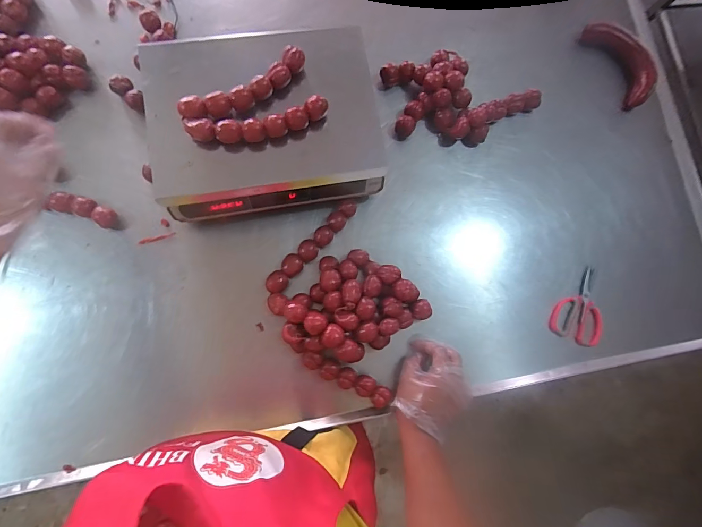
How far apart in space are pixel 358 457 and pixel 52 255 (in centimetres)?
58.9

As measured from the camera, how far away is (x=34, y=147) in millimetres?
418

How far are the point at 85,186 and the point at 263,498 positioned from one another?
58.6 cm

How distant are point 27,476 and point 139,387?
0.195m

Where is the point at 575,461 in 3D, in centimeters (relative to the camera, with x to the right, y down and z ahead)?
(81.0, 71.4, 132.3)

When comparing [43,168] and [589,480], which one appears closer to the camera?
[43,168]

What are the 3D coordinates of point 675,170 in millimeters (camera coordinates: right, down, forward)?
(631, -181, 714)

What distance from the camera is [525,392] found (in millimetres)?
1409

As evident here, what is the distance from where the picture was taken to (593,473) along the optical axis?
1301mm

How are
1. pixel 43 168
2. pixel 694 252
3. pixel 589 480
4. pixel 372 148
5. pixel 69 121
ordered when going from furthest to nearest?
pixel 589 480 → pixel 694 252 → pixel 69 121 → pixel 372 148 → pixel 43 168

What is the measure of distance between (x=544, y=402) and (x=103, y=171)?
1.544m

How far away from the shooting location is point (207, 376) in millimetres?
601

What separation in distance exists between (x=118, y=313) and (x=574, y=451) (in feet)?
4.994

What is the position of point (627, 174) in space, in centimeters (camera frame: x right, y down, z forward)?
(51.2, -16.4, 67.9)

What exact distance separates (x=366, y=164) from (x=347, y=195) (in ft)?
0.219

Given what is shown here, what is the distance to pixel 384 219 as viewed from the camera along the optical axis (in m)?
0.659

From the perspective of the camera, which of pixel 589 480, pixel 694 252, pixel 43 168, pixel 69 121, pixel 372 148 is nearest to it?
pixel 43 168

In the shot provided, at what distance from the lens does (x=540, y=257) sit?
0.673m

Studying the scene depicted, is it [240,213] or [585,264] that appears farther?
[585,264]

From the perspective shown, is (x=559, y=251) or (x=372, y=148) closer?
(x=372, y=148)

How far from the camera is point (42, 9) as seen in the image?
65.9 cm

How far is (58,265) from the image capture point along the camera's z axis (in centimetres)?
59.5

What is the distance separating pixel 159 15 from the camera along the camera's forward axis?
672 millimetres
